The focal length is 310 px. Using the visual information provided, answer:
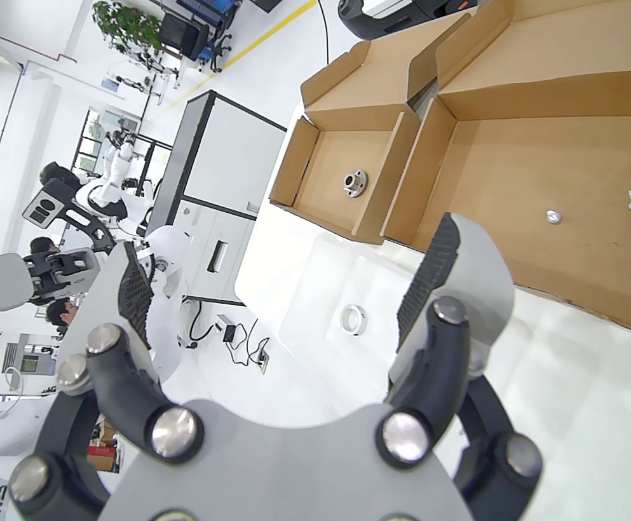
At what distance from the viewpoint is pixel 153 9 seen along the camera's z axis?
3783 mm

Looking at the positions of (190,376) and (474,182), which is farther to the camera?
(190,376)

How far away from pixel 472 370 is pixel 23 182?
6.856 meters

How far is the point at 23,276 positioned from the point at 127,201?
2.007 metres

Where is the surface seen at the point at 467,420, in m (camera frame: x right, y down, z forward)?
(0.038, 0.041, 0.083)

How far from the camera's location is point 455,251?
8.4 centimetres

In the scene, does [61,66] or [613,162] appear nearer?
[613,162]

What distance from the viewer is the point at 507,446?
7.1cm

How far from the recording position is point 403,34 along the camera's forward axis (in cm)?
62.3

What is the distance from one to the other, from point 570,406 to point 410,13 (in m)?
1.543

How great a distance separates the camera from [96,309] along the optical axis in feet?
0.278

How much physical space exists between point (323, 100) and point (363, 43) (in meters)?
0.208

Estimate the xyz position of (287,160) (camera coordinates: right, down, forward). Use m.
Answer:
(-0.074, -0.235, 0.703)

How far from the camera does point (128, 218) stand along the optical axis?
204.1 cm

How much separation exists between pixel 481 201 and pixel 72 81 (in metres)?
6.817

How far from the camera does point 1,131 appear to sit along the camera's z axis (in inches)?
166.76

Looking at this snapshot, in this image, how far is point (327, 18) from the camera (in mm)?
2142

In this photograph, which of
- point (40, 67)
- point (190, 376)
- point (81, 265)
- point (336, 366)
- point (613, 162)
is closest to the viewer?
point (613, 162)

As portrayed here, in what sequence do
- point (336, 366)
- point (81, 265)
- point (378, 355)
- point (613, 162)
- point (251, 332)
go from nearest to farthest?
point (613, 162) < point (81, 265) < point (378, 355) < point (336, 366) < point (251, 332)

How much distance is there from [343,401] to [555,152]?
46.1cm

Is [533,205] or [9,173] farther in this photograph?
[9,173]

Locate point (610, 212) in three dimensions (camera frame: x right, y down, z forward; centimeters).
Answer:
(29.6, -4.6, 30.1)

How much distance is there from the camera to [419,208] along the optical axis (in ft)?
1.491
